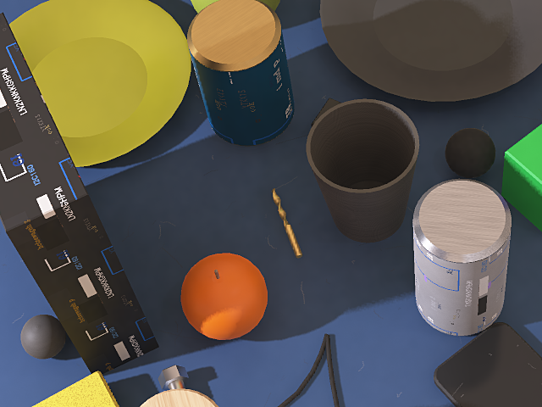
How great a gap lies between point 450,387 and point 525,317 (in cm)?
8.2

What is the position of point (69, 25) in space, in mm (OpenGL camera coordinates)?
(-182, 161, -1099)

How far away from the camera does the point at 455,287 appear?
0.837 m

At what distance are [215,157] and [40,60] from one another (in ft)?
0.644

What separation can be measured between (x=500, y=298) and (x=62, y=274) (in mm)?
315

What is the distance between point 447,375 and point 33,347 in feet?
1.011

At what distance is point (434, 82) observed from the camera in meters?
1.017

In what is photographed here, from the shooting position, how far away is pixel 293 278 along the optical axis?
0.949 meters

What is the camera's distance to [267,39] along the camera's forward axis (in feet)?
3.066

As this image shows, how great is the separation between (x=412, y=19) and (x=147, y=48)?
0.234 meters

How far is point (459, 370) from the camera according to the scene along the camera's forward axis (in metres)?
0.884

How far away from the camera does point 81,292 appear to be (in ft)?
2.706

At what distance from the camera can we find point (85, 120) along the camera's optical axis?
41.26 inches

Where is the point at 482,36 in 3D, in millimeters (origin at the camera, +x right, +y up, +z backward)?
(182, 143, -1045)

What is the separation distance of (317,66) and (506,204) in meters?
0.286

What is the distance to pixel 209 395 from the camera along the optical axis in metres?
0.906

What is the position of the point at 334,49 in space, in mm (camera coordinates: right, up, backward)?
(54, 131, -1034)

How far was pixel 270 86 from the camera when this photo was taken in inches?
37.78
